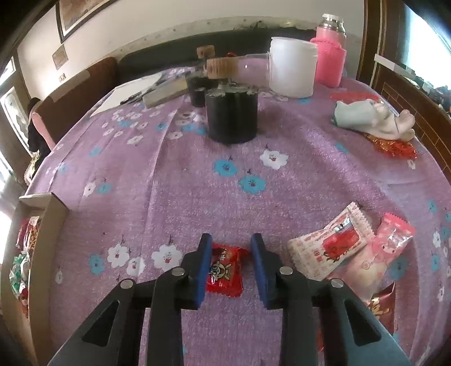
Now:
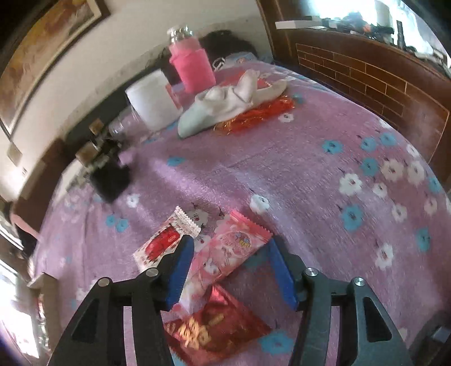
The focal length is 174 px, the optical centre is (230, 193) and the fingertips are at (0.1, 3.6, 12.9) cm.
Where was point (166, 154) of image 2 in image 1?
[327, 133]
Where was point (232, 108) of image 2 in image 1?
[388, 132]
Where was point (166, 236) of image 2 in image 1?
[348, 234]
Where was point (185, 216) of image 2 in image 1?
[363, 218]
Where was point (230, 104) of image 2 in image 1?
[388, 126]
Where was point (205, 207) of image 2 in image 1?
[368, 211]
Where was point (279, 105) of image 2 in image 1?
[409, 150]
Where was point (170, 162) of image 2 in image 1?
[336, 144]
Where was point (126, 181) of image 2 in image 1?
[254, 128]
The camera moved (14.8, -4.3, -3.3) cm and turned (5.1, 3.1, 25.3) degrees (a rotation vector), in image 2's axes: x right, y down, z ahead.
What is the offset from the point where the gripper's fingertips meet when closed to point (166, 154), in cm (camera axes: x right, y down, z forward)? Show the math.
Match in image 1: (327, 133)
Lens distortion: too large to triangulate
Depth ~ 21.5 cm
Right of the camera ~ -8.4 cm
Down from the camera ~ -5.1 cm
Offset = (right, down, depth) - fingertips = (-8.4, -5.1, 21.5) - (0.1, 3.6, 12.9) = (-8.5, -8.7, 8.6) cm
Would the fingertips close on that exact spot? no
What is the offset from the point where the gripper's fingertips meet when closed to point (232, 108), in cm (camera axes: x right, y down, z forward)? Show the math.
Match in image 1: (388, 132)
Lens distortion: too large to triangulate
Depth ~ 20.2 cm
Right of the camera ~ 0.4 cm
Down from the camera ~ -10.7 cm
Offset = (right, down, depth) - fingertips = (0.4, -10.7, 20.2) - (0.1, 3.6, 12.9) = (0.3, -14.3, 7.3) cm
Would the fingertips close on that exact spot? no
